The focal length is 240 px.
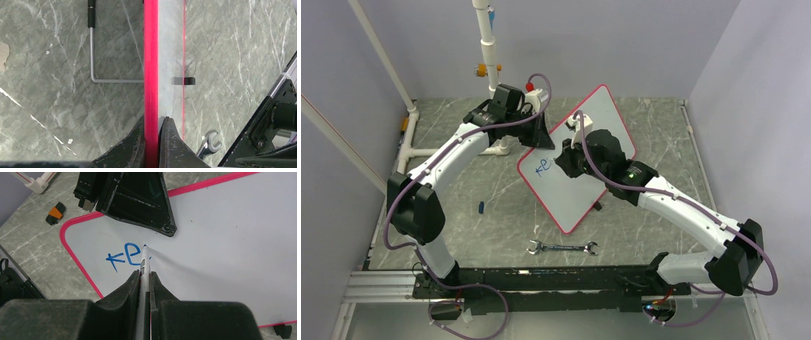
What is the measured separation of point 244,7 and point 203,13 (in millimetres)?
120

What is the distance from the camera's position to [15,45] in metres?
0.298

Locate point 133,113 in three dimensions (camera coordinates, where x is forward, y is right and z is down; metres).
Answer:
(0.375, -0.023, 0.047)

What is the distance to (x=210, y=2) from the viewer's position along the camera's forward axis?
1.466 feet

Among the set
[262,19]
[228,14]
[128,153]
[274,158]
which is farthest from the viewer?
[262,19]

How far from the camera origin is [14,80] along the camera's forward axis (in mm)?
298

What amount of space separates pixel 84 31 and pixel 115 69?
0.068 m

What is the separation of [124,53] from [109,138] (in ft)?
0.428

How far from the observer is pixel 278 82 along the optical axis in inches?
22.00

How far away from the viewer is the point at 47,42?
1.032ft

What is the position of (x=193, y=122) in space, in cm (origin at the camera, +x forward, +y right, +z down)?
(43.3, 8.4, 7.3)

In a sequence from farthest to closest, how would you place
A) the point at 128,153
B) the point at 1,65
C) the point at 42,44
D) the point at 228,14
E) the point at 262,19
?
the point at 262,19
the point at 228,14
the point at 42,44
the point at 1,65
the point at 128,153

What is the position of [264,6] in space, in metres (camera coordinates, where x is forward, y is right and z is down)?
(0.526, 0.266, -0.178)

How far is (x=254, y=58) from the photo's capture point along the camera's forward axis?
20.24 inches

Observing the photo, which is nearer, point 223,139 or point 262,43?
point 223,139

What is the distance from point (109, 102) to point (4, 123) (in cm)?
13.2

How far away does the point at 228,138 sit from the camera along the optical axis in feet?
1.570

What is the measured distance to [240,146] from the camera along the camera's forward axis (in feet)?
1.623

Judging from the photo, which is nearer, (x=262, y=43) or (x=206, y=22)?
(x=206, y=22)

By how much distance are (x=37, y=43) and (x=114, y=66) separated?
0.103 m

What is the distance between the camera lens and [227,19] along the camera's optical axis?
1.544 ft

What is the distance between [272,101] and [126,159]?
21.65 inches

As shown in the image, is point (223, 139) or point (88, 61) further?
point (223, 139)
